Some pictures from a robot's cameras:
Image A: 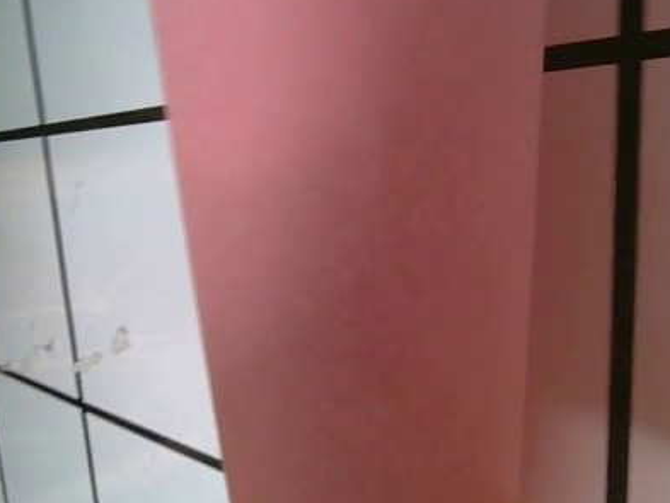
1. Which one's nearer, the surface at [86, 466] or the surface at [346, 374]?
surface at [346, 374]
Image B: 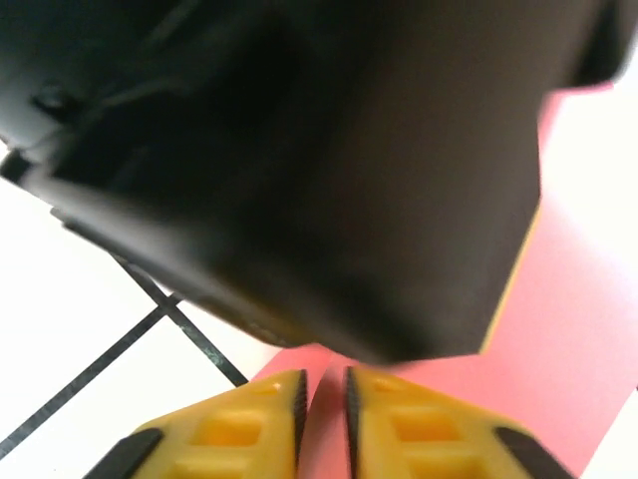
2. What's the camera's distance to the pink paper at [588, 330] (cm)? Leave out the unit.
15.0
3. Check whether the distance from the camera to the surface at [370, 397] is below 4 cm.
no
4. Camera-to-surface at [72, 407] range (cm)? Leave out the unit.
11.4
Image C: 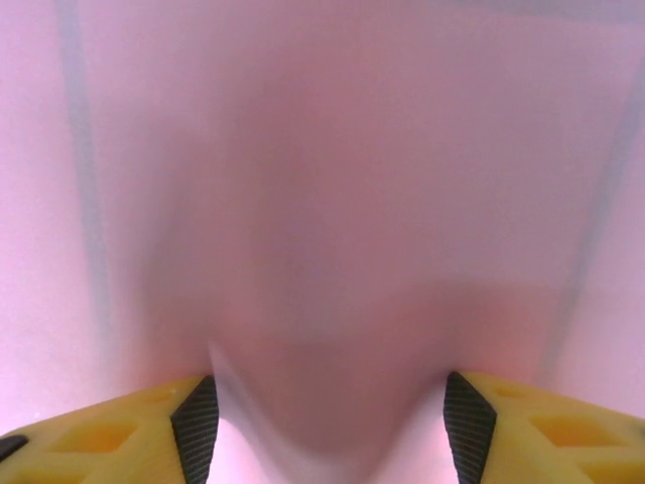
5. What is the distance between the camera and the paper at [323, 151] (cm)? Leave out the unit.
7.4
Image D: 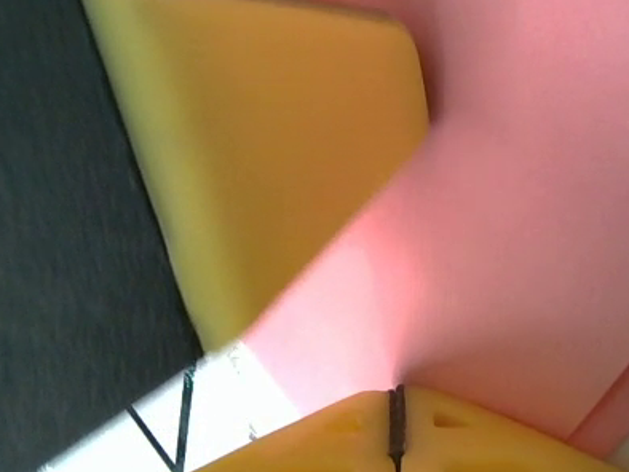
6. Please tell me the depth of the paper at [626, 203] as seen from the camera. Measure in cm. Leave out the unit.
6.3
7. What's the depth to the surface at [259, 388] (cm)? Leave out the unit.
12.9
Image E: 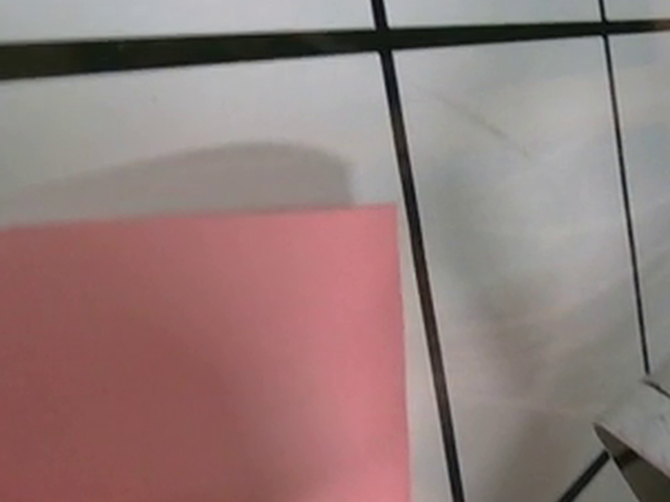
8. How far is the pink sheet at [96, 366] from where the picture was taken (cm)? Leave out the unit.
9.7
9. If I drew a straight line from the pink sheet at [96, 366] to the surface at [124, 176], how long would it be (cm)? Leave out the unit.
2.2
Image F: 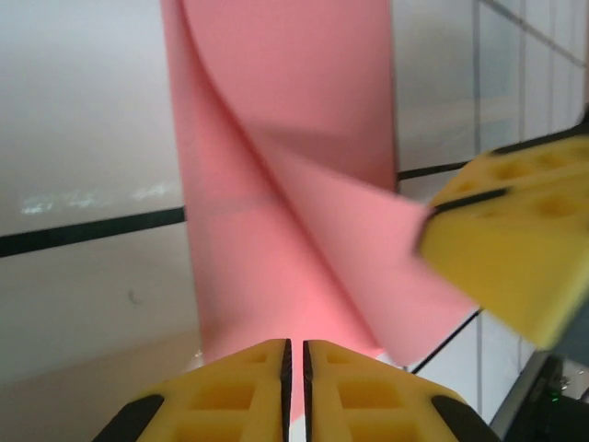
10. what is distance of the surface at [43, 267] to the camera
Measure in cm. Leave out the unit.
7.2
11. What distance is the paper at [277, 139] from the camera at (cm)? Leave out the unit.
11.3
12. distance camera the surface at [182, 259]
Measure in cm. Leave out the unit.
9.3
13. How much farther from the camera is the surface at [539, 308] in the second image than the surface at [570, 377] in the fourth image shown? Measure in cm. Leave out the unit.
7.7
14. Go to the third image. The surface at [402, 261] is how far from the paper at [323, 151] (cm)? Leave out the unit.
2.7
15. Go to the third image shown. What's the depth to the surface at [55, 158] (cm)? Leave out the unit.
7.5
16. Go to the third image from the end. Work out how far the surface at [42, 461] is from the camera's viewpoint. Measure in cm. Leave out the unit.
6.3
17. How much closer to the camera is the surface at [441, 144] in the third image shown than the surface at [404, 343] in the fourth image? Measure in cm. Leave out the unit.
2.1
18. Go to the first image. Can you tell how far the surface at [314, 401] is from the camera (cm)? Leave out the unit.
6.3
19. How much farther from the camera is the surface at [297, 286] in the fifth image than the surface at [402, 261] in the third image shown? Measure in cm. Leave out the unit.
4.3
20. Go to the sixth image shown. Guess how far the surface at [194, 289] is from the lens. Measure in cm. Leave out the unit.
9.6
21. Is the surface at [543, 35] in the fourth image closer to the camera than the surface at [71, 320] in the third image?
yes
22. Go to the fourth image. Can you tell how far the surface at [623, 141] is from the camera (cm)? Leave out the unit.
6.2
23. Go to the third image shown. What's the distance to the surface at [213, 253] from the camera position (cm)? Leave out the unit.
8.2
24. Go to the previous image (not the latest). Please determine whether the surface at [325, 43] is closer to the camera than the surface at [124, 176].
no
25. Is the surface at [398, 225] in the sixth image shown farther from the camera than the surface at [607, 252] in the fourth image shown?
yes
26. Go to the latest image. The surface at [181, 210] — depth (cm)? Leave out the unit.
9.2
